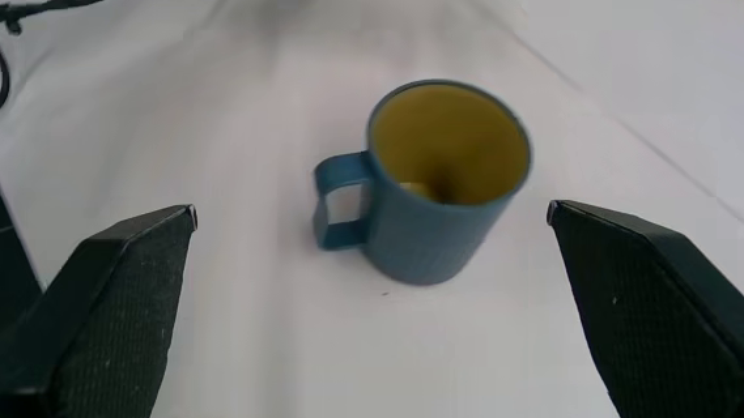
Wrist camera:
Jaw opening for the mug at pixel (x=429, y=179)? Reply in plain English.
Side to side, the width of the mug at pixel (x=429, y=179) is about 7.2 cm.
How far into the scene is the mug at pixel (x=429, y=179), counting from the camera? Reply in plain English.
The mug at pixel (x=429, y=179) lies at roughly 30.8 cm from the camera.
What does the mug at pixel (x=429, y=179) measure lengthwise? Reply in plain English.
The maximum extent of the mug at pixel (x=429, y=179) is roughly 11.0 cm.
